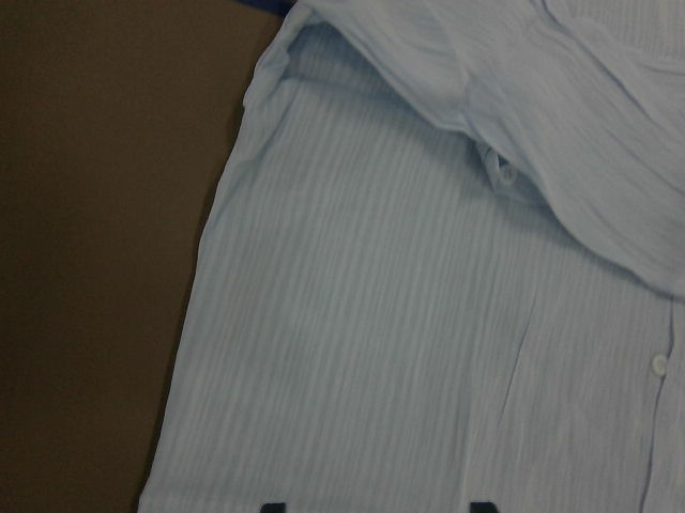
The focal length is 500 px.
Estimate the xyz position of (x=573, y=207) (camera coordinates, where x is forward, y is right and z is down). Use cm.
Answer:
(28.1, 13.0, -2.9)

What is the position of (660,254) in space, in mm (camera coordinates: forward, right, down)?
(297, 190, -3)

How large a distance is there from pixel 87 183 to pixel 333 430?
6.30 inches

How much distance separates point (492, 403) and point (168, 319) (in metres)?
0.166

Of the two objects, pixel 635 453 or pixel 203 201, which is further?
pixel 635 453

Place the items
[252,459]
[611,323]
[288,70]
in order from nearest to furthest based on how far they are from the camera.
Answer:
[252,459] → [288,70] → [611,323]

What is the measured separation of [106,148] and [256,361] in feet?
0.396

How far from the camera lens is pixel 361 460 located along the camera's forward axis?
23.5 centimetres

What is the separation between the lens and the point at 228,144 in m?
0.245

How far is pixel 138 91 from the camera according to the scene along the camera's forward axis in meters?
0.237

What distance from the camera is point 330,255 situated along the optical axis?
0.812 ft

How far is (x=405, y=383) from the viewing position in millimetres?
247

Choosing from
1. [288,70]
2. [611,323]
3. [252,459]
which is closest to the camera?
[252,459]

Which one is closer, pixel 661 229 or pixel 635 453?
pixel 635 453

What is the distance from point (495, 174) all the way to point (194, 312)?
174 millimetres

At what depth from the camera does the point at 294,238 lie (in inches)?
9.62

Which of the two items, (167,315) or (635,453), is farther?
(635,453)

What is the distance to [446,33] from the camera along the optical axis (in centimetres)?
28.4

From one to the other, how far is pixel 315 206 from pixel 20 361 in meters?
0.145

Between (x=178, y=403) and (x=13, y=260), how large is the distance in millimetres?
93

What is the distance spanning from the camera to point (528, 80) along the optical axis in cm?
29.0

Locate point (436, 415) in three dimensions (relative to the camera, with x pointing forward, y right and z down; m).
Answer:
(0.248, 0.046, 0.078)

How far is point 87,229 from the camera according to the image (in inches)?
8.72
